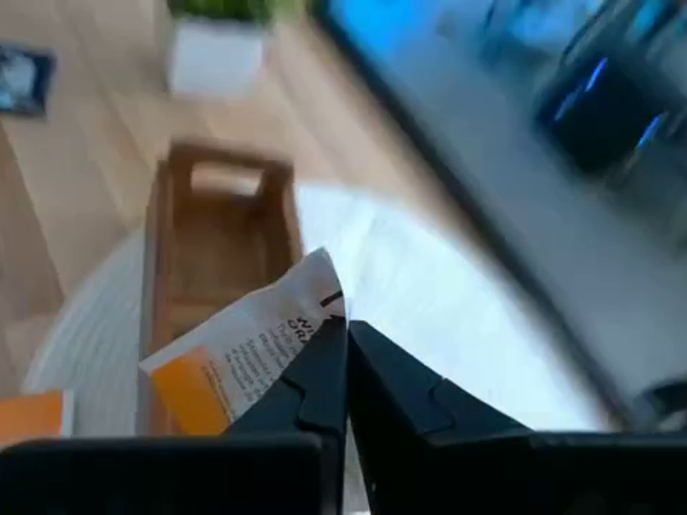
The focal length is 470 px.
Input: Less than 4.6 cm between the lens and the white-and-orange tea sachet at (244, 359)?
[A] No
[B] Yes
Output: [A]
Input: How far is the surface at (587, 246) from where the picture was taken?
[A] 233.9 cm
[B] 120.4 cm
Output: [A]
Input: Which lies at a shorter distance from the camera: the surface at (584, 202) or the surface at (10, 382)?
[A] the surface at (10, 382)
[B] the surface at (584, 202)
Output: [A]
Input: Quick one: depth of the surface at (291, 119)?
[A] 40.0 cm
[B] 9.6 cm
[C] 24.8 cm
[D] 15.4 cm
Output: [A]
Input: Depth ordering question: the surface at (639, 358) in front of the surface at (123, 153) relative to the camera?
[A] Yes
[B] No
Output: [B]
